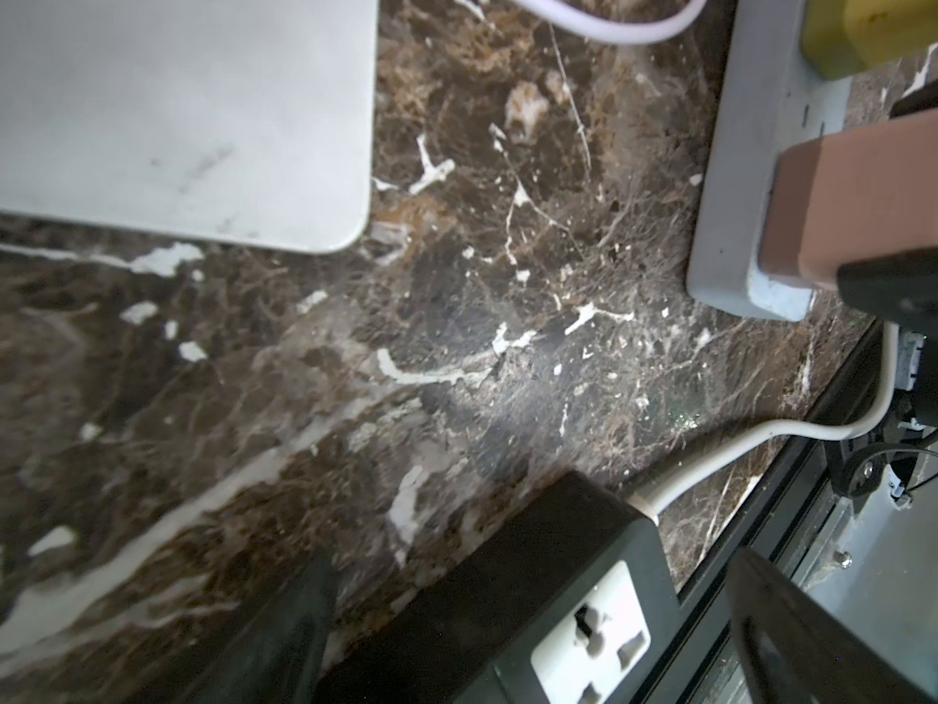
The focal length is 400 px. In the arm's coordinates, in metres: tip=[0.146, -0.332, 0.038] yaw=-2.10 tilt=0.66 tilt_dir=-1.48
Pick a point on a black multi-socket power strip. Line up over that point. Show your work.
Black multi-socket power strip: at (515, 595)
Going straight down, the gripper lands at: (473, 517)
Offset right in the image ≈ 0.002 m
Offset up in the image ≈ -0.012 m
Image right, in the arm's axes = (cos(yaw), sin(yaw)) = (cos(-2.10), sin(-2.10)) = (-0.505, -0.863)
Image up, in the arm's axes = (-sin(yaw), cos(yaw)) = (0.863, -0.505)
Move = offset right × image right + offset up × image up = 0.002 × (-0.505, -0.863) + (-0.012) × (0.863, -0.505) = (-0.011, 0.004) m
Goal = tip + move = (0.146, -0.332) + (-0.011, 0.004) = (0.135, -0.328) m
Distance to move = √((-0.011)² + 0.004²) = 0.012 m
Lined up to begin with (within 0.02 m)? 0.012 < 0.02, so yes
